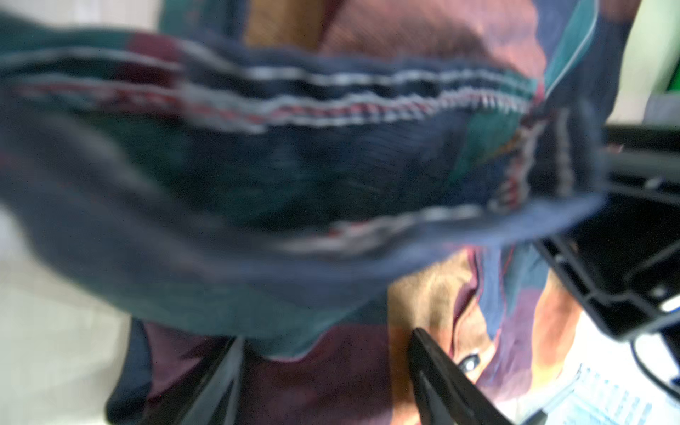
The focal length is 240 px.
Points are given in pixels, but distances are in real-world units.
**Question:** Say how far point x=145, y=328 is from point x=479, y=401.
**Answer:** 0.10 m

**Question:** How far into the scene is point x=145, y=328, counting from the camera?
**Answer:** 0.08 m

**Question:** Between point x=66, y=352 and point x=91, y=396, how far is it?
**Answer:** 0.02 m

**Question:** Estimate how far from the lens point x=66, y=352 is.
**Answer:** 0.07 m

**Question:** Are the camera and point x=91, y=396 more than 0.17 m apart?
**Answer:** no

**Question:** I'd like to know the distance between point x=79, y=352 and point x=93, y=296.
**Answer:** 0.02 m

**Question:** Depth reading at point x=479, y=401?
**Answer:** 0.06 m

